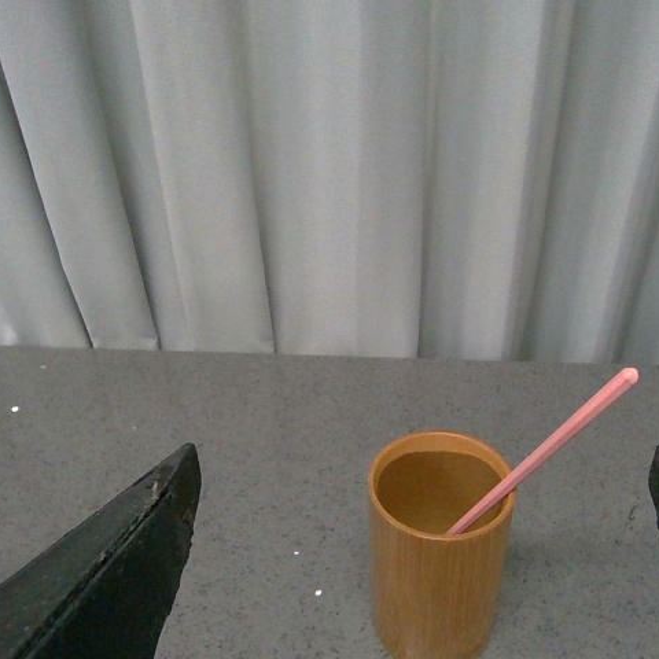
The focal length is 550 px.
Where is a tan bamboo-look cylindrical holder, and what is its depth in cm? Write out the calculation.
Pixel: (434, 580)
Opposite edges: (372, 545), (505, 545)
Size in pixels = 505 - 372 = 133 px
True size ≈ 7.2 cm
Distance from the camera = focal length * true size / size in pixels = 550 * 7.2 / 133 = 29.8 cm
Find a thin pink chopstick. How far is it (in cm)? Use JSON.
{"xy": [621, 383], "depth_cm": 24.5}
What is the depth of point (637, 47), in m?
0.49
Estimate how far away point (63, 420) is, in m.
0.55
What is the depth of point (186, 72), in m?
0.49
